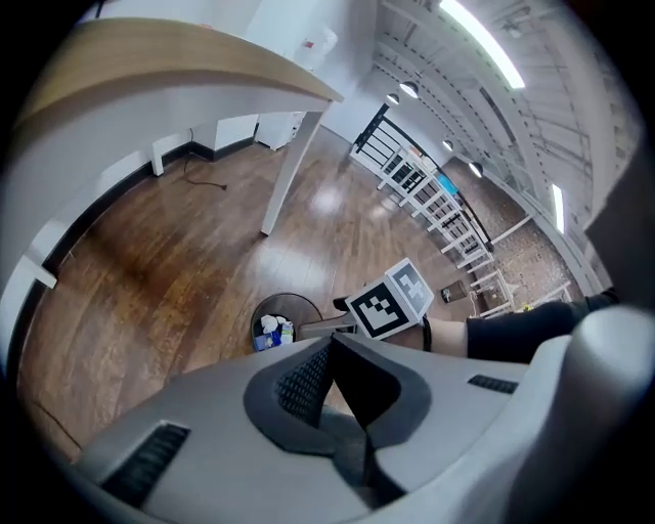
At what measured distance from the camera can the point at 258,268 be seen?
0.74 meters

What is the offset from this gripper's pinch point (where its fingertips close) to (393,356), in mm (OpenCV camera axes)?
(26, -2, -39)

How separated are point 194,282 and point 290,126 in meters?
1.74

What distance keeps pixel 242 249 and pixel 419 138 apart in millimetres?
6239

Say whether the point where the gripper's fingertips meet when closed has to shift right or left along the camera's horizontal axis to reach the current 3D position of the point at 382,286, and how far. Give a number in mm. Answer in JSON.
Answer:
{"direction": "right", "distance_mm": 52}

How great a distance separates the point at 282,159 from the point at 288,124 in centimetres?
39.3

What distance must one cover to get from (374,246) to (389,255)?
20.5 centimetres

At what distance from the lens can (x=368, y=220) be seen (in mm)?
1584

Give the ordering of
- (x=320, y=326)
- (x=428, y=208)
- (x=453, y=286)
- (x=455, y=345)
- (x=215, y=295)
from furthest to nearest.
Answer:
(x=428, y=208) → (x=453, y=286) → (x=215, y=295) → (x=320, y=326) → (x=455, y=345)

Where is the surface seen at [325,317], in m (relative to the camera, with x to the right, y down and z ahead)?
(-0.015, 0.312, 0.801)

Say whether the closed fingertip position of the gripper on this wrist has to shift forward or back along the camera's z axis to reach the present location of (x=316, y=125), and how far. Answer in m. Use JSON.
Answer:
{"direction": "forward", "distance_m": 0.301}

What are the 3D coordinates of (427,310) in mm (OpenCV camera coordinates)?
(973, 504, 1342)

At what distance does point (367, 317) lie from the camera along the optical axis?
0.582 ft

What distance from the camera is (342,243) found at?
117.5 cm

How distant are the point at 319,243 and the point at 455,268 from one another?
2994mm

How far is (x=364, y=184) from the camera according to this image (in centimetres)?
210.7

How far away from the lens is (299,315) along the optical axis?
0.72 meters

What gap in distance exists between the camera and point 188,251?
58.7 cm

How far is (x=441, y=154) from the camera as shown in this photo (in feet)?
13.79

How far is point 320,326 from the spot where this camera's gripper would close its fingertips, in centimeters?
13.5

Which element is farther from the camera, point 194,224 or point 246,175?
point 246,175

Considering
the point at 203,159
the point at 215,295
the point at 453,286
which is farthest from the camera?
the point at 453,286

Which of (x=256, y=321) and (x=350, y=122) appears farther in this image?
(x=350, y=122)

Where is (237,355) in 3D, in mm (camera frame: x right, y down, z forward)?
(-366, 387, 513)

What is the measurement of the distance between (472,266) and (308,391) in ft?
16.18

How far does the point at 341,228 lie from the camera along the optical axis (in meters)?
1.26

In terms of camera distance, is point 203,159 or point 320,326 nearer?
point 320,326
